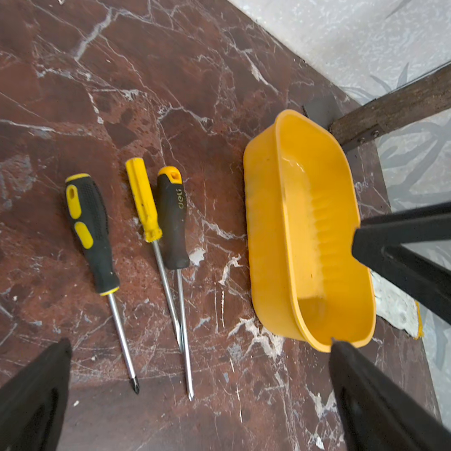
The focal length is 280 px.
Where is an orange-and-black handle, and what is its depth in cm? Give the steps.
Pixel: (172, 204)
Edges: (170, 166), (174, 269)
Apparent size = sqrt((174 - 170)**2 + (269 - 166)**2) = 103 px
Real size ~ 8.6 cm
Depth = focal length * real size / apparent size = 280 * 8.6 / 103 = 23.4 cm
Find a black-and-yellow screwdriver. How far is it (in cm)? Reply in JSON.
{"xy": [83, 197], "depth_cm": 20.0}
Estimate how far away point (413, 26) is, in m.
0.551
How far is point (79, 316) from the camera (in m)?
0.202
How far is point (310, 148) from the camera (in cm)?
39.9
